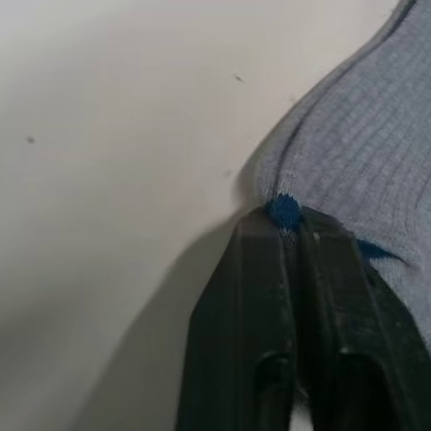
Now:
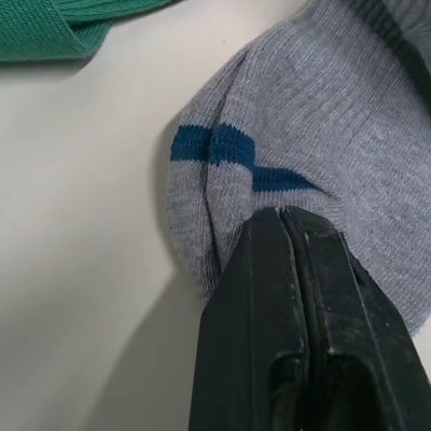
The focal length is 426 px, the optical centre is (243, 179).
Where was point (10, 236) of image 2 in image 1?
[30, 32]
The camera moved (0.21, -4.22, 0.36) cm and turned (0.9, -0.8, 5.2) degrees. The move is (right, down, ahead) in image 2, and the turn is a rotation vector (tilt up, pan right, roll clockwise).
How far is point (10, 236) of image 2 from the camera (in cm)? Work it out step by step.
Same point in image 1: (30, 32)
Lens distortion: small
With the camera's turn undone = (30, 32) rotated by (-0.9, 0.8, -5.2) degrees = (26, 60)
Parallax in y = 60 − 236 = -176 px
Pixels from centre = 60 − 179 = -119 px
Depth = (focal length × move down − pixels from centre × move ahead) ÷ parallax = (426 × (-4.22) − (-119) × 0.36) ÷ (-176) = (-1797.72 − (-42.84)) ÷ (-176) = -1754.88 ÷ (-176) = 10.0 cm
